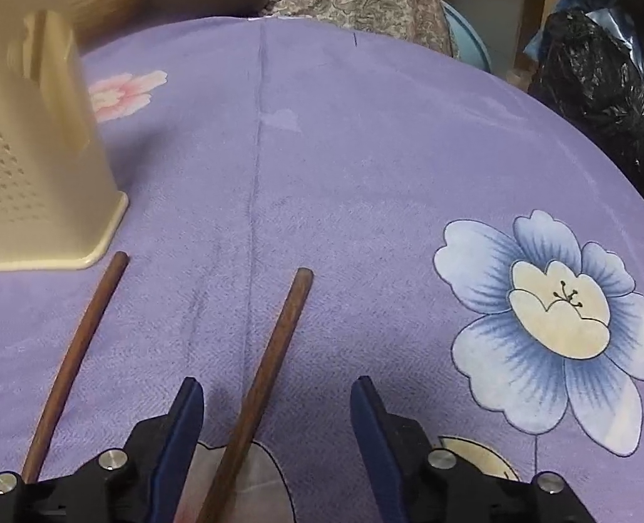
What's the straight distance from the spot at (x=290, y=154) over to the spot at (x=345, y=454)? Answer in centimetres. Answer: 18 centimeters.
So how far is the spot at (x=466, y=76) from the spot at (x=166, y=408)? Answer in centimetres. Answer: 40 centimeters.
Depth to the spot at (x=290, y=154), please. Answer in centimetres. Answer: 24 centimeters.
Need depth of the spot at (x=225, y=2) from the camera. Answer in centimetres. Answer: 56 centimeters.
